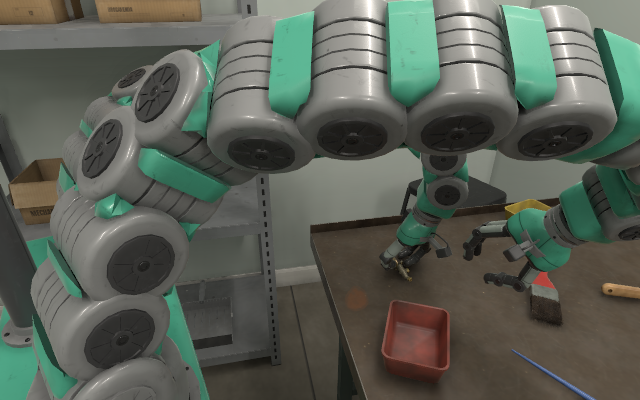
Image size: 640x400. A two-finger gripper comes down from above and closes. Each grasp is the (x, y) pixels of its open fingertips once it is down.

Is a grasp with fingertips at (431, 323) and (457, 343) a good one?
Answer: No

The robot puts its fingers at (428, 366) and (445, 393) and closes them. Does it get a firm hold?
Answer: Yes

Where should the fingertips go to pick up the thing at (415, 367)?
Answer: [[429, 349], [458, 354]]

